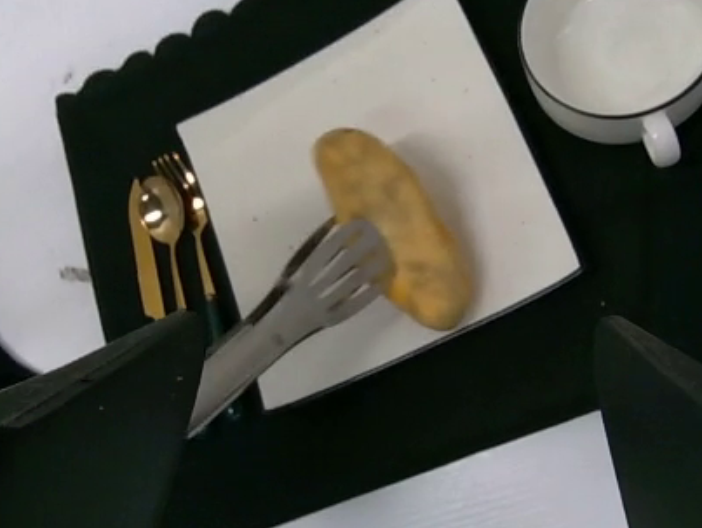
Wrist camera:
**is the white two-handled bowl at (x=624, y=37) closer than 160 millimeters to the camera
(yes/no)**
no

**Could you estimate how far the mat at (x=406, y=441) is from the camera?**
401 millimeters

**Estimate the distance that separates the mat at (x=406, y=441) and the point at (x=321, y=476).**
59 millimeters

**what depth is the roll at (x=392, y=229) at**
384 millimeters

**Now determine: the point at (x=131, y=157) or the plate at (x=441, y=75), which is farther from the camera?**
the point at (x=131, y=157)

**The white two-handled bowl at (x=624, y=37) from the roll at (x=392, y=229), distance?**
175 millimeters

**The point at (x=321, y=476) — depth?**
420 millimeters

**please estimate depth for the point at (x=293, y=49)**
479 millimeters

